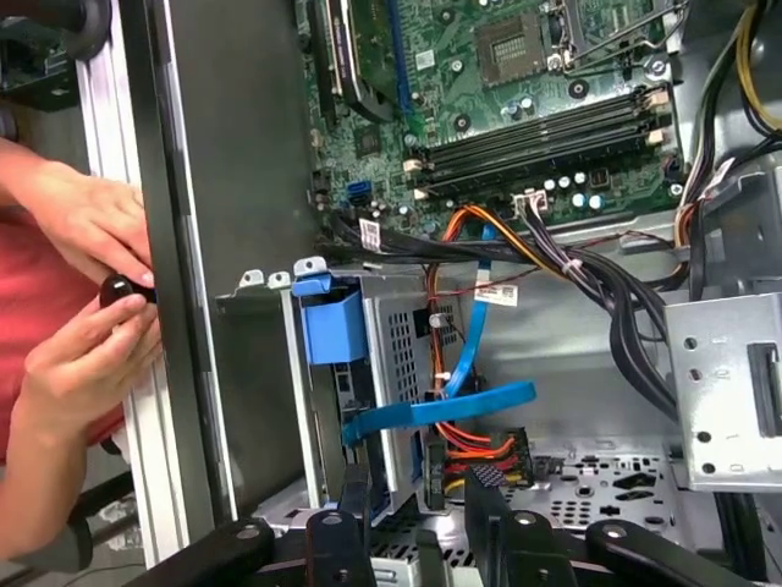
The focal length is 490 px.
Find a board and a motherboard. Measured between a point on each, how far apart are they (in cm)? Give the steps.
Board: pixel (444, 31), depth ≈ 33.2 cm
Motherboard: pixel (449, 104), depth ≈ 33.2 cm
Gap across the image ≈ 5.1 cm
Depth gap = 33.2 - 33.2 = 0.0 cm
Total distance = sqrt(gap across the image^2 + depth gap^2) = sqrt(5.1^2 + 0.0^2) = 5.1 cm
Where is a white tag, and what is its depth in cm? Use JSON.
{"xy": [370, 229], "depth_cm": 28.0}
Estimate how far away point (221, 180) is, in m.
0.27
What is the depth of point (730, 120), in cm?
27.1
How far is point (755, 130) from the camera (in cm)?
24.2
